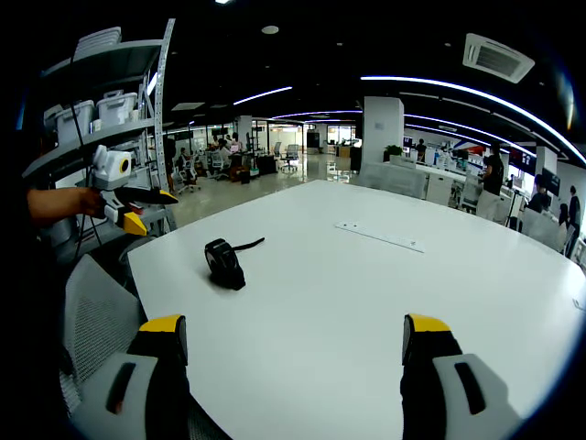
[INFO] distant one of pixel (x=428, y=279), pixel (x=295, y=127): pixel (x=295, y=127)
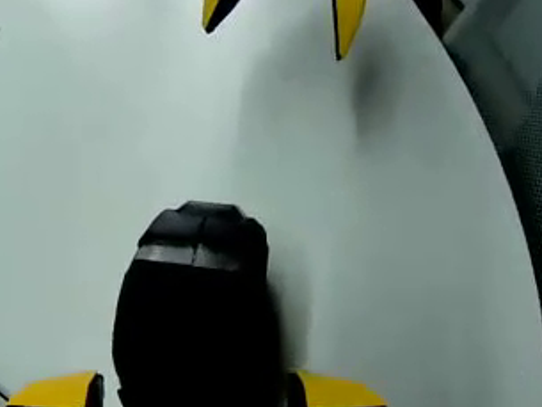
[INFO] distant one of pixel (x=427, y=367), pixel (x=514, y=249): pixel (x=514, y=249)
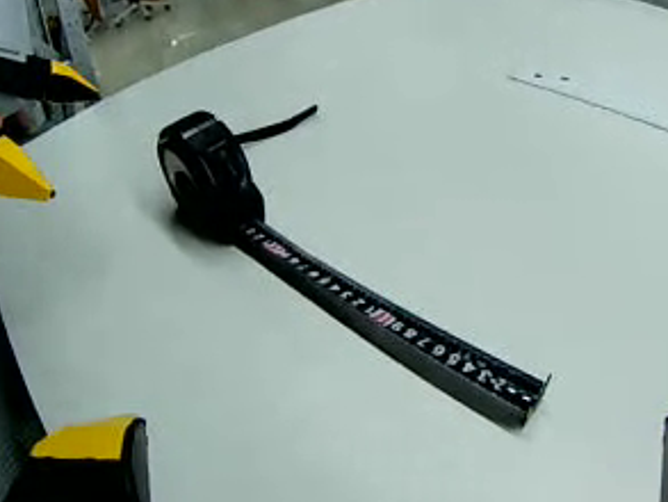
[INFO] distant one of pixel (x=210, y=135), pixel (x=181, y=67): pixel (x=181, y=67)
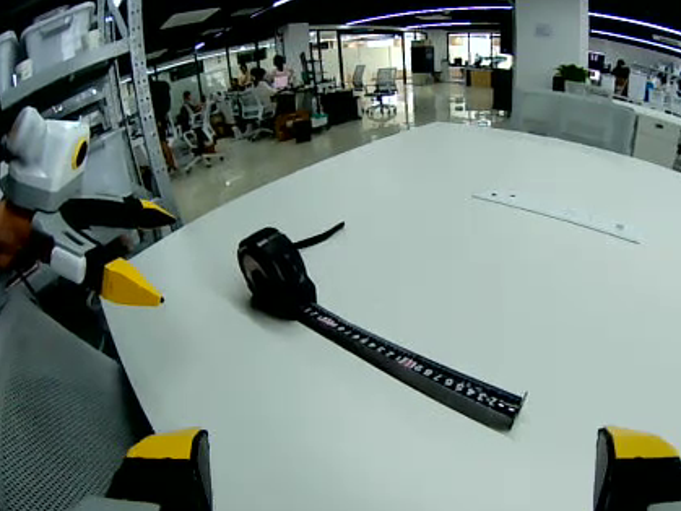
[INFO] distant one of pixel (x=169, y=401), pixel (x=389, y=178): pixel (x=389, y=178)
